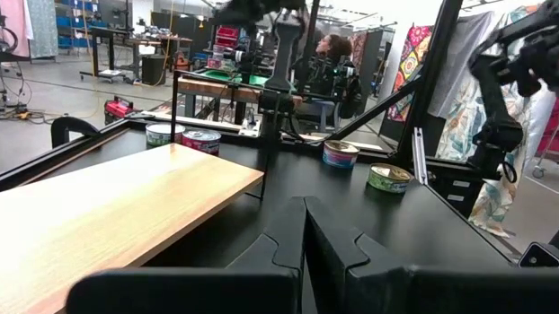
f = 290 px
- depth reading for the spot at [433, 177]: 0.80 m
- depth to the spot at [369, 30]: 4.08 m
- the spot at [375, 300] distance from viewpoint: 0.05 m
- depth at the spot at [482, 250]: 0.44 m
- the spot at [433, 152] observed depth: 3.45 m
